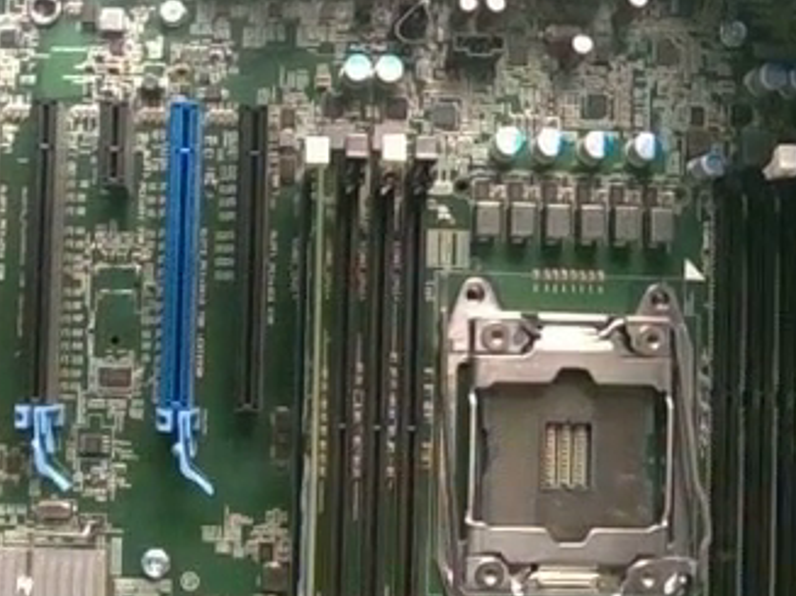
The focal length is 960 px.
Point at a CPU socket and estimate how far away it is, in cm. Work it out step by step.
Pixel: (556, 441)
Edge pixels: (441, 453), (675, 453)
Size in the image = 675 − 441 = 234 px
Actual size ≈ 7.1 cm
Depth = focal length × actual size ÷ size in the image = 960 × 7.1 ÷ 234 = 29.1 cm
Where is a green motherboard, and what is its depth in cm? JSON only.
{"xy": [49, 519], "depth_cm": 28.7}
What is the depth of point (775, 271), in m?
0.289
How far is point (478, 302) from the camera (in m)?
0.290
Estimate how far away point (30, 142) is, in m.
0.291
